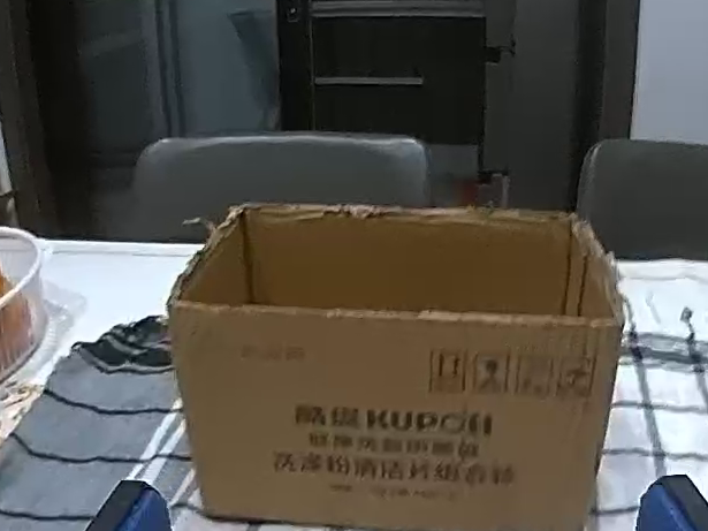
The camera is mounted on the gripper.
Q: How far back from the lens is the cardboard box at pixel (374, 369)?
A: Maybe 35 centimeters.
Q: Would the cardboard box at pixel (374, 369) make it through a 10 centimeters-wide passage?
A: no
